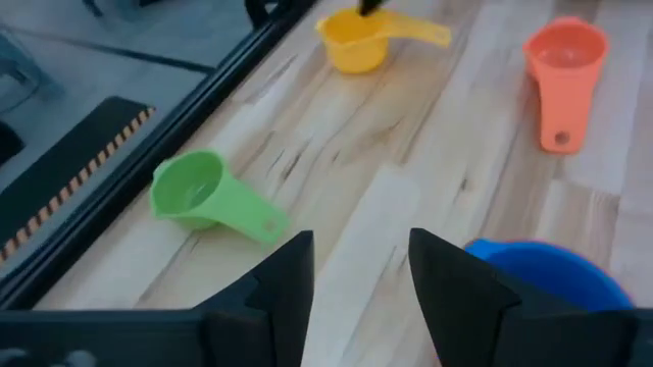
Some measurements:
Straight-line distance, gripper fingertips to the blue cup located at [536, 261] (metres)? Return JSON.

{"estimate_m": 0.125}

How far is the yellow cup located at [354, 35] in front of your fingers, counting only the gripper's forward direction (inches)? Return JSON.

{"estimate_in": 12.4}

